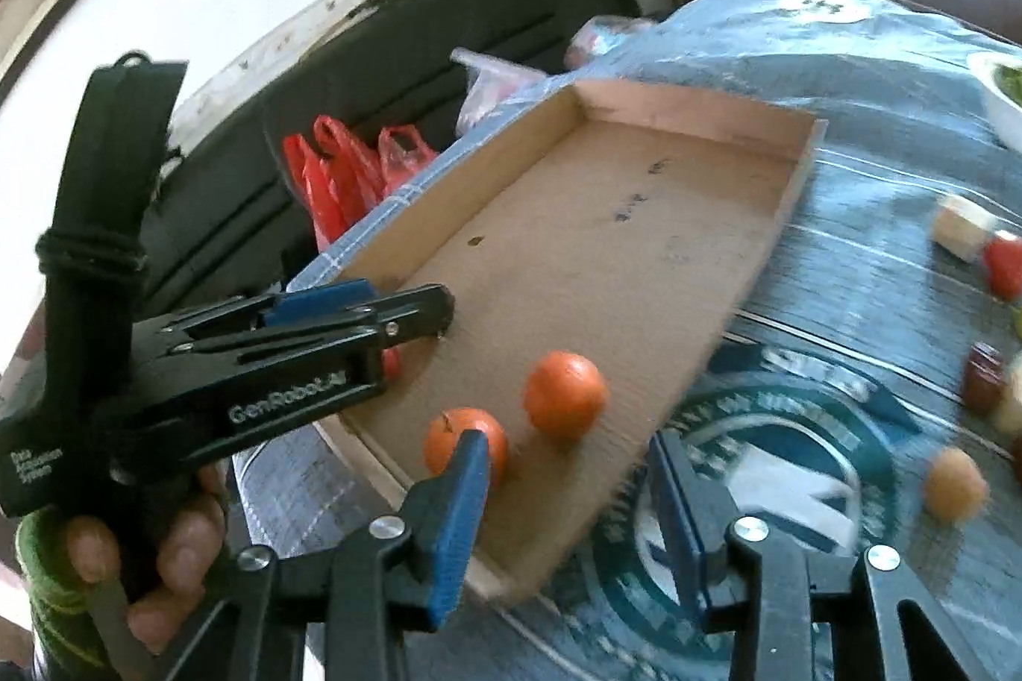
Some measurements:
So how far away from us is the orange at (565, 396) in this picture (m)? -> 0.167m
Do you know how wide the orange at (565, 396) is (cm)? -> 3.1cm
